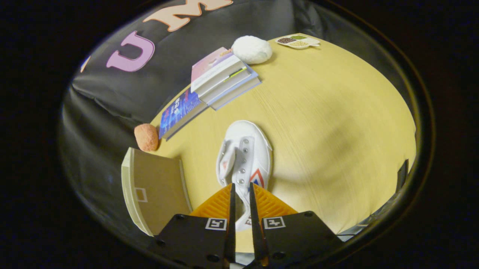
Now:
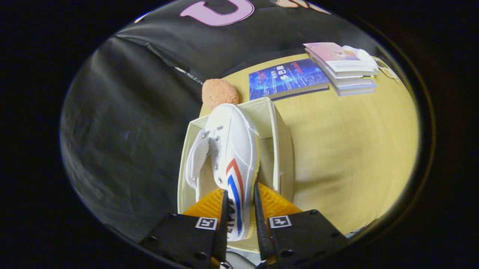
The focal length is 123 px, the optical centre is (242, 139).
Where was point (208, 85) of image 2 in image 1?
[135, 132]
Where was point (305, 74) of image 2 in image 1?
[188, 101]
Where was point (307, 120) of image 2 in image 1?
[189, 146]
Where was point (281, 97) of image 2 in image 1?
[175, 131]
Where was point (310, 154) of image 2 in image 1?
[192, 175]
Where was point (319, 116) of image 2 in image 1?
[197, 139]
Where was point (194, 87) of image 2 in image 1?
hidden
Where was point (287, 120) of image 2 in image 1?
[179, 149]
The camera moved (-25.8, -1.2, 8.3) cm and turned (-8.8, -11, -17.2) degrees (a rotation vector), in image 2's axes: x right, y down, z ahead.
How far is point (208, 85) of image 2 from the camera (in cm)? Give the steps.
In image 1: (135, 132)
Lens distortion: too large to triangulate
Depth by eye ≈ 41.5 cm
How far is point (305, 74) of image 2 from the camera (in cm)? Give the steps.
In image 1: (188, 101)
Lens distortion: too large to triangulate
Depth by eye ≈ 30.4 cm
